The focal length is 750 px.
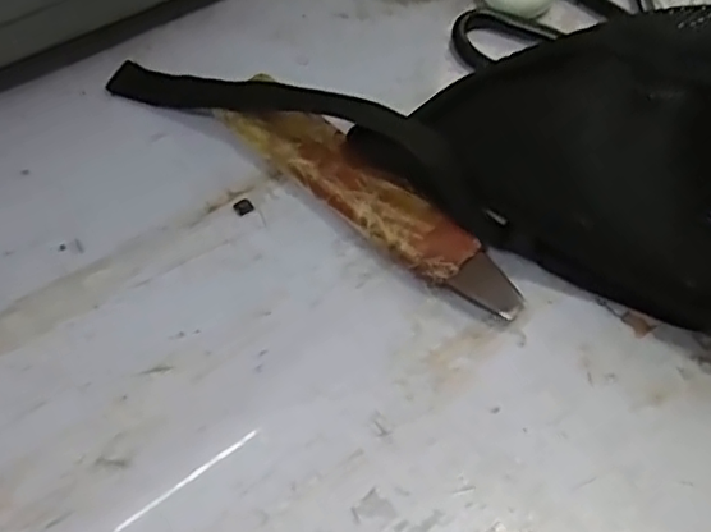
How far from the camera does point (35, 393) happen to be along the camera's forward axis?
309mm

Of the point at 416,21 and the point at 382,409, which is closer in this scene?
the point at 382,409

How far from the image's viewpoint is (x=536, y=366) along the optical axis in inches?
12.85

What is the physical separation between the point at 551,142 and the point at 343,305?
12.2 cm

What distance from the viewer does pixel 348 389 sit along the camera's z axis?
12.55 inches

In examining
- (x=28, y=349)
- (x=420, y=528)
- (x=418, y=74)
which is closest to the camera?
(x=420, y=528)

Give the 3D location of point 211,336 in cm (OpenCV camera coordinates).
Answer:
(-6.3, 3.1, 32.8)

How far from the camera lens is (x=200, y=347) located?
32.5 centimetres

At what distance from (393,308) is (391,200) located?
0.053m

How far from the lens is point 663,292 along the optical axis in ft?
1.048

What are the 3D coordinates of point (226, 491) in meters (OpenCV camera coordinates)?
(-0.050, 0.088, 0.290)

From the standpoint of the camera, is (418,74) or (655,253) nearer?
(655,253)

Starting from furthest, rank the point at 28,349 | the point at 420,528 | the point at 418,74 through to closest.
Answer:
the point at 418,74 > the point at 28,349 > the point at 420,528

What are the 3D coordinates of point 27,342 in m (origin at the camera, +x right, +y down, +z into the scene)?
(-0.142, 0.033, 0.324)

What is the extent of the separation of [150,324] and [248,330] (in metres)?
0.044

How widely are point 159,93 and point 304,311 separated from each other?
0.155 metres

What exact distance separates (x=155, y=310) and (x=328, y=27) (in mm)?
209

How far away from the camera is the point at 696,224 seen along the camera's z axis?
0.321 m

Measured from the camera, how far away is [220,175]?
1.244ft

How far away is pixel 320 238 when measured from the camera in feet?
1.188

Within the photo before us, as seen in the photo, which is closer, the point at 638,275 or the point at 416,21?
the point at 638,275

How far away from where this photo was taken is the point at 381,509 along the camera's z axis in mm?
290

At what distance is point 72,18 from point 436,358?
27.3 centimetres
